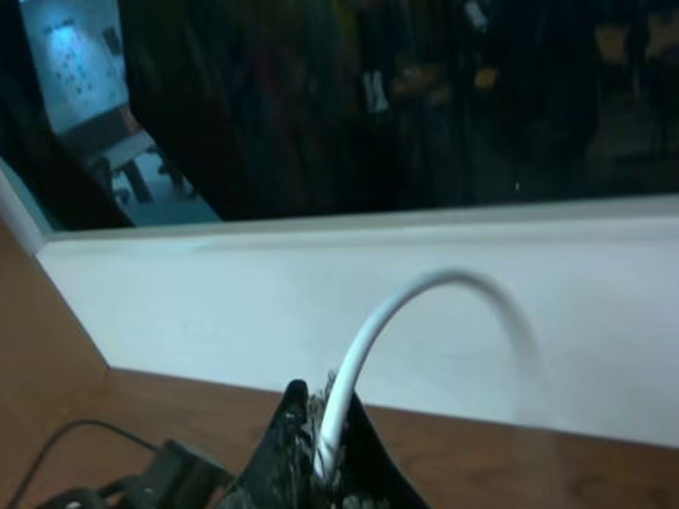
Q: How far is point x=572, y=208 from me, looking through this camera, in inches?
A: 22.7 inches
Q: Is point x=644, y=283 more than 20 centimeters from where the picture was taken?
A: yes
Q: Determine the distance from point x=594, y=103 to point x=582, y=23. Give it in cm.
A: 9.0 centimeters
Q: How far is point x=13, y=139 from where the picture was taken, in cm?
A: 90.4 centimeters
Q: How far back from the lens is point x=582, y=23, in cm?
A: 50.2 centimeters
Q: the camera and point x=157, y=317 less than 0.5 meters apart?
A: no
